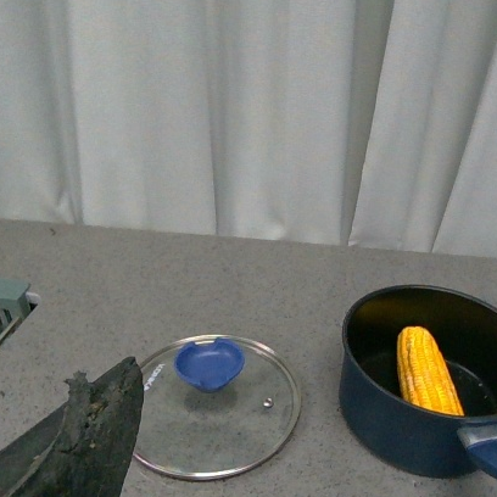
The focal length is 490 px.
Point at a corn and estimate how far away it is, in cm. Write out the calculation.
Position in the image: (423, 373)
Opposite edges: (400, 384), (446, 367)
Span in the image = sqrt((446 - 400)**2 + (384 - 367)**2) = 49 px
Real span ~ 4.4 cm
Depth = focal length * real span / span in the image = 490 * 4.4 / 49 = 44.0 cm
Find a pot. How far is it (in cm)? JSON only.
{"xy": [493, 358], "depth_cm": 47.3}
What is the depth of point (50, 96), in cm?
64.3
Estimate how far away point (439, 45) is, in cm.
56.8
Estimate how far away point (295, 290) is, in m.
0.624
